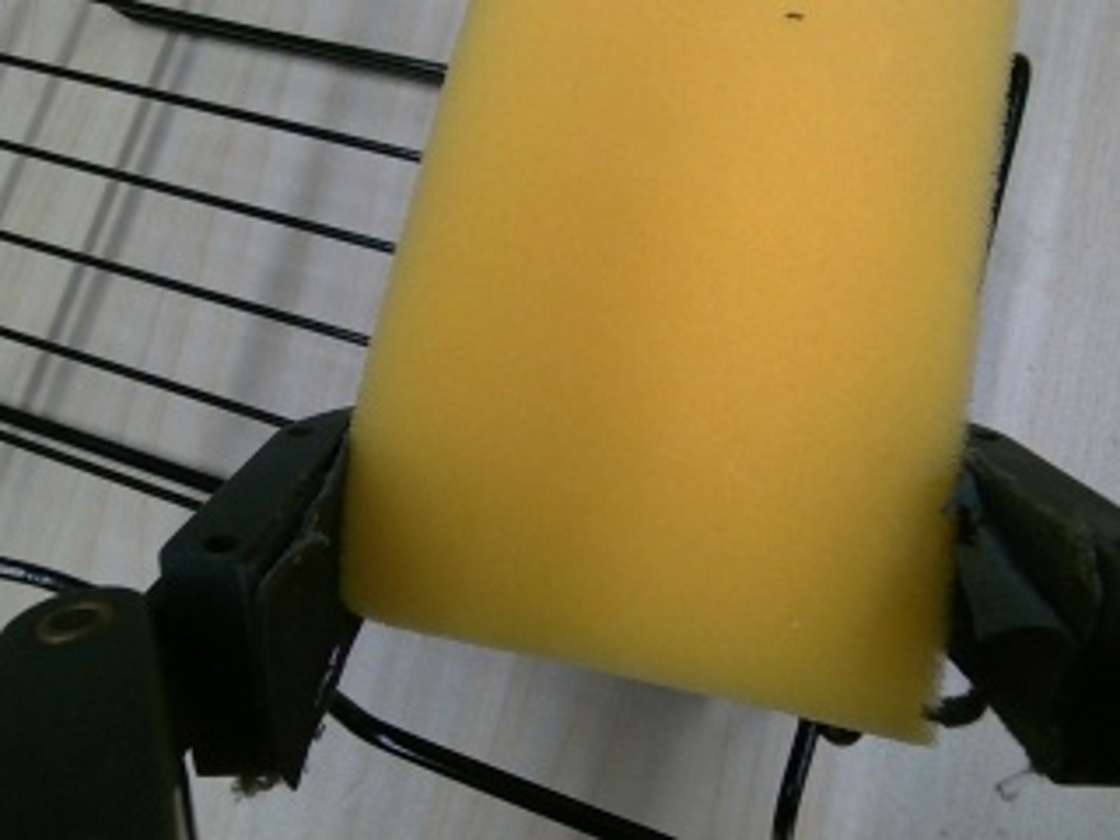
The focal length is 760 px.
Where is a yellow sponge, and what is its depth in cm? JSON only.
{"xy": [659, 425], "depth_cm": 8.1}
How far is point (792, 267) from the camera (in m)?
0.082
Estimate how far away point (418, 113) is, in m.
0.181
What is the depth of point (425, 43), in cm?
18.4
